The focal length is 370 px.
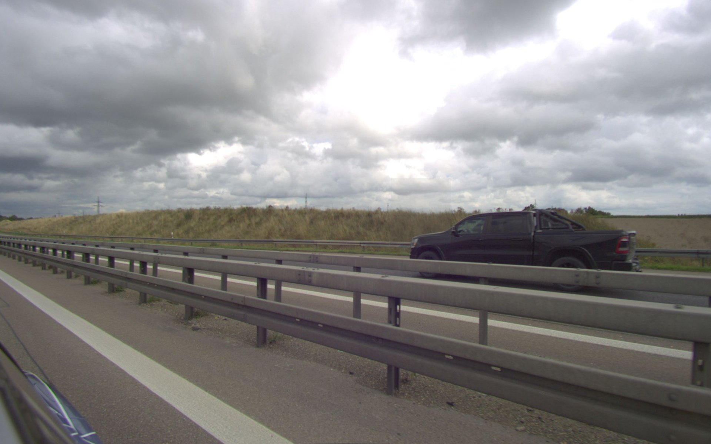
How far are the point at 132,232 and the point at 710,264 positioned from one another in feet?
265

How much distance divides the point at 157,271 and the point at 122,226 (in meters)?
76.5

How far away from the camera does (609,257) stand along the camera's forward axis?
315 inches

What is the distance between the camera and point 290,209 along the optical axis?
49634 millimetres

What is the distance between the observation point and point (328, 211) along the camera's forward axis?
46.5 m

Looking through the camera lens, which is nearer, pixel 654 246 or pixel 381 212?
pixel 654 246

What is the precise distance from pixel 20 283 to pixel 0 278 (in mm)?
2222

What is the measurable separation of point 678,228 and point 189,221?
64.7 metres

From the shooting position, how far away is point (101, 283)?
10138mm

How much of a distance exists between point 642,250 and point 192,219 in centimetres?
6457

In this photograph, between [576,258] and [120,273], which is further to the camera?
[120,273]

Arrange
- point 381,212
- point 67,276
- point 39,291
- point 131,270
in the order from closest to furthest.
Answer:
point 39,291 → point 67,276 → point 131,270 → point 381,212

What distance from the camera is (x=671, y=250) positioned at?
7.34 metres

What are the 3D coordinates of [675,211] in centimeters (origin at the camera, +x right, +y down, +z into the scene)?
(660, -17, 749)

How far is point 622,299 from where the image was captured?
6.90ft

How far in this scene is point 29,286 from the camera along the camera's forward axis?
32.7 feet

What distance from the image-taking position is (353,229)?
133 ft

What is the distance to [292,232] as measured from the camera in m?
44.7

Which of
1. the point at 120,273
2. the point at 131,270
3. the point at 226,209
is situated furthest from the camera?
the point at 226,209

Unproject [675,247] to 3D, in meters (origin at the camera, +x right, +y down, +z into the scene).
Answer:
(6.44, 0.51, 7.30)

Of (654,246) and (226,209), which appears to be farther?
(226,209)

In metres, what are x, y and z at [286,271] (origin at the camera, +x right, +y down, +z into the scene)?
(-2.28, 1.78, 13.26)

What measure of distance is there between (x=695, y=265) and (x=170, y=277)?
13133 millimetres
